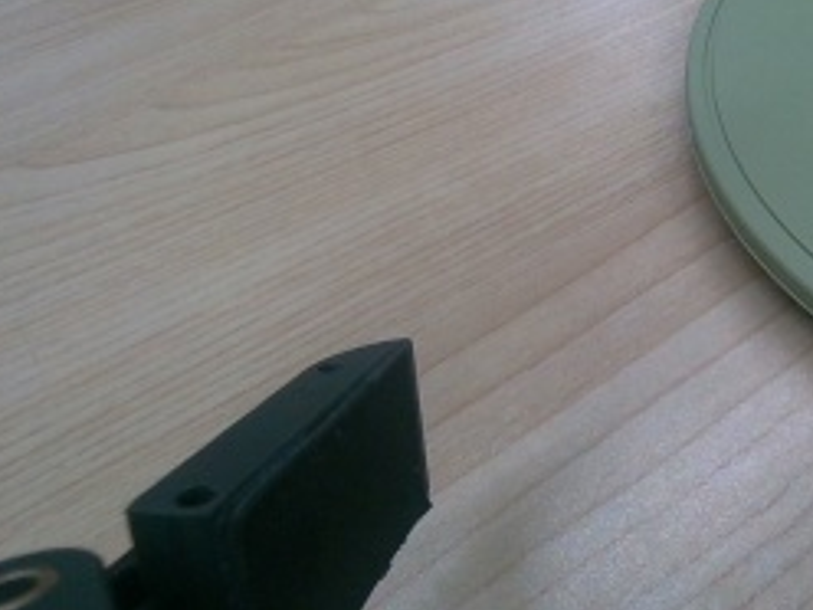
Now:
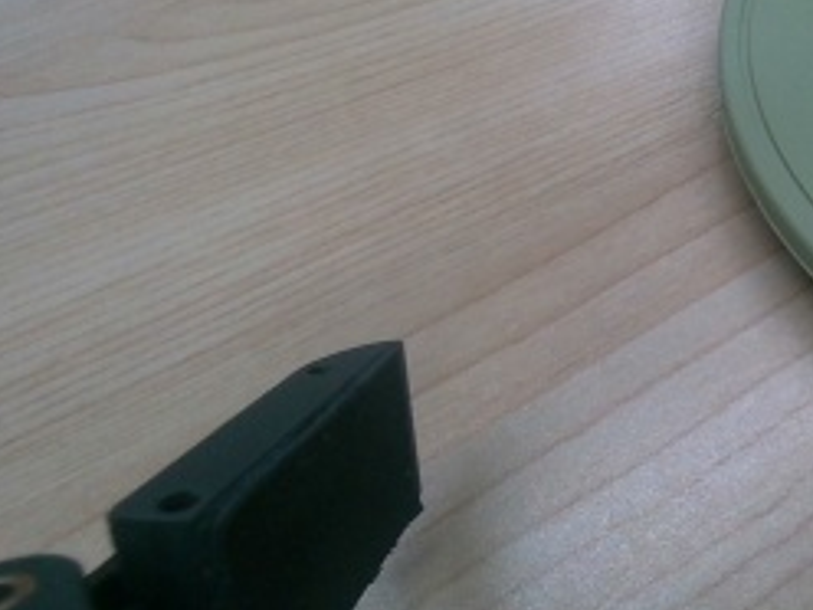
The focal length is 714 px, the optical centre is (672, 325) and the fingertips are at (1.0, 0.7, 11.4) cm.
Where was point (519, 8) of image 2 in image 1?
[514, 59]
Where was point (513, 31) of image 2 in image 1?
[509, 81]
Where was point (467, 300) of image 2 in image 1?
[483, 331]
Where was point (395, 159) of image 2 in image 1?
[408, 205]
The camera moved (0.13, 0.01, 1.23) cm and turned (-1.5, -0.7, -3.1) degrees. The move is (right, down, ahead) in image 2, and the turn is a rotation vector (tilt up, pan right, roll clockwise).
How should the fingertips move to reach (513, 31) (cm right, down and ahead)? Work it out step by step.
Match in image 1: (509, 81)
Lens distortion: small
Without the rotation = (509, 81) rotated by (1.5, 0.7, 3.1) degrees = (531, 52)
Disparity in y = 52 - 31 = 21 px
Pixels from centre = 52 - 325 = -273 px
Depth = (focal length * move down - pixels from centre * move ahead) / disparity = (714 * 0.01 - (-273) * 1.23) / 21 = (7.14 - (-335.79)) / 21 = 342.93 / 21 = 16.3 cm
Right of the camera = (x - centre x) * depth / focal length = (513 - 672) * 16.3 / 714 = -3.6 cm
Down from the camera = (y - centre y) * depth / focal length = (31 - 325) * 16.3 / 714 = -6.7 cm
Offset = (right, down, depth) - fingertips = (-3.6, -6.7, 16.3) - (1.0, 0.7, 11.4) = (-4.6, -7.4, 4.9) cm
If I closed now, would that point be between the fingertips? no
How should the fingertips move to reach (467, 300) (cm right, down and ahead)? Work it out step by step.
Match in image 1: (483, 331)
Lens distortion: small
Without the rotation = (483, 331) rotated by (1.5, 0.7, 3.1) degrees = (493, 302)
Disparity in x = 493 - 467 = 26 px
Pixels from centre = 493 - 672 = -179 px
Depth = (focal length * move right - pixels from centre * move ahead) / disparity = (714 * 0.13 - (-179) * 1.23) / 26 = (92.82 - (-220.17)) / 26 = 312.99 / 26 = 12.0 cm
Right of the camera = (x - centre x) * depth / focal length = (467 - 672) * 12.0 / 714 = -3.4 cm
Down from the camera = (y - centre y) * depth / focal length = (300 - 325) * 12.0 / 714 = -0.4 cm
Offset = (right, down, depth) - fingertips = (-3.4, -0.4, 12.0) - (1.0, 0.7, 11.4) = (-4.4, -1.1, 0.6) cm
If I closed now, would that point be between the fingertips? maybe
